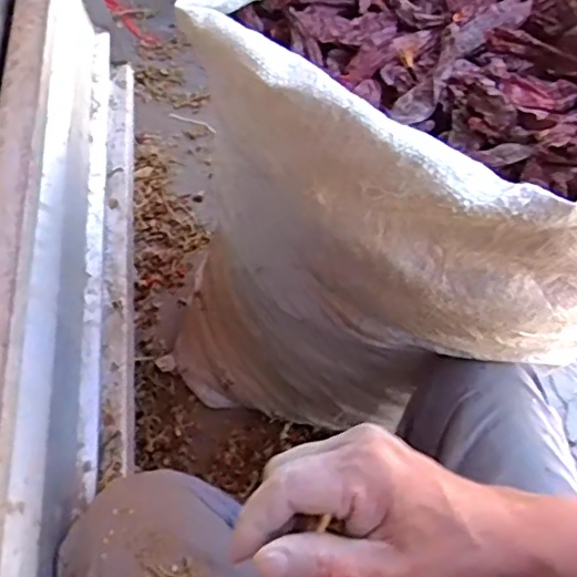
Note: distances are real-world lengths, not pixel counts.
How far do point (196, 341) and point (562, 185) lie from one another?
68.6 centimetres

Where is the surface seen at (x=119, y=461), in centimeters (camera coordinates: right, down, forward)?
(-17.3, 17.3, 71.1)

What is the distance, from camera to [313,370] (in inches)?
33.54

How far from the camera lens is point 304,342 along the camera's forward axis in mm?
817

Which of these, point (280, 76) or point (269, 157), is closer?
point (280, 76)

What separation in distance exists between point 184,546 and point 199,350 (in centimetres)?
54.2

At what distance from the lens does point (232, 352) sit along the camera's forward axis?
3.372 feet

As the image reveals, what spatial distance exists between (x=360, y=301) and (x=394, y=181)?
10.26 inches

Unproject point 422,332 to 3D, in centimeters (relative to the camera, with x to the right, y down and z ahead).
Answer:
(12.5, 3.9, 61.7)

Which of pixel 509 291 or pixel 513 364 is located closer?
pixel 509 291

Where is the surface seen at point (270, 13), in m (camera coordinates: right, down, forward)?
(-0.016, -0.250, 0.569)

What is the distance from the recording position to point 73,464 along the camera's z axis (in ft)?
2.041

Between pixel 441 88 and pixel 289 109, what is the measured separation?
20.0 cm

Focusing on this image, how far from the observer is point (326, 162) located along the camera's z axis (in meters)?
0.423

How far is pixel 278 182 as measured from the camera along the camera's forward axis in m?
0.512

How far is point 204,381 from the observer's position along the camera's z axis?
1061 mm

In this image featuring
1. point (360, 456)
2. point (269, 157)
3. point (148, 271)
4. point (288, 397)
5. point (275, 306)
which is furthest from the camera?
point (148, 271)

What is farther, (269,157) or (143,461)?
(143,461)

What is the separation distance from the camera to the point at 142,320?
3.721 ft

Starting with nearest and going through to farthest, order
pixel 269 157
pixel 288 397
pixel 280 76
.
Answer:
pixel 280 76
pixel 269 157
pixel 288 397

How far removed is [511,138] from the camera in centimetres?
52.7

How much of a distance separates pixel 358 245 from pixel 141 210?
80.8cm

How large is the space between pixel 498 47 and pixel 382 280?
9.58 inches
